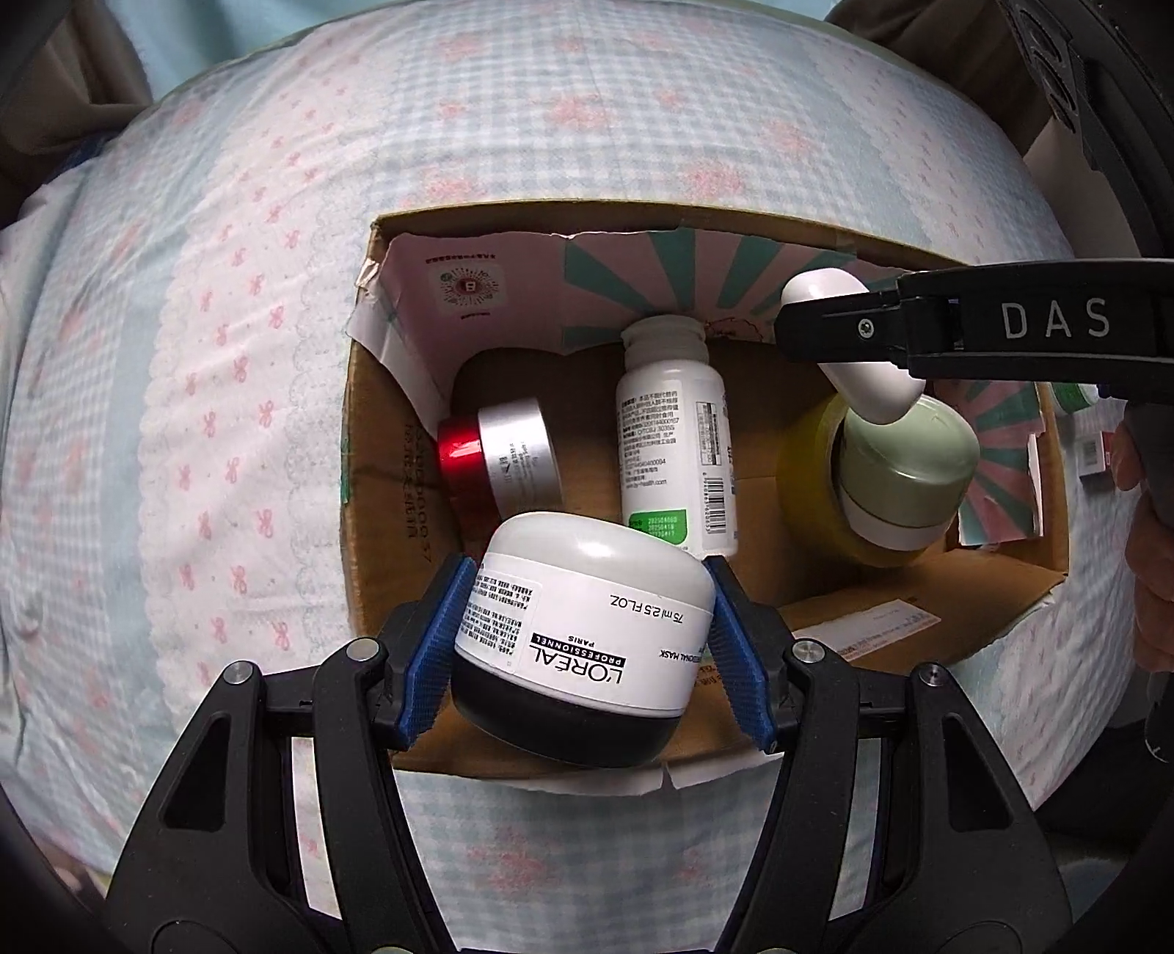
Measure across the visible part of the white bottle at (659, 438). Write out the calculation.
Physical size ≈ 4.6 cm
Endpoints: (619, 441), (729, 433)
Apparent size = √((729 - 619)² + (441 - 433)²) = 110 px
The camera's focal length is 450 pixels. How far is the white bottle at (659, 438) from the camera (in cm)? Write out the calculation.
Depth = focal length · physical size / apparent size = 450 · 4.6 / 110 = 18.8 cm
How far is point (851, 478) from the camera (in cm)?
16.8
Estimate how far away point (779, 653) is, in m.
0.07
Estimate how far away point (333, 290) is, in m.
0.22
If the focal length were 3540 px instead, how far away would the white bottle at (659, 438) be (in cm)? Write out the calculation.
Depth = focal length · physical size / apparent size = 3540 · 4.6 / 110 = 148.0 cm
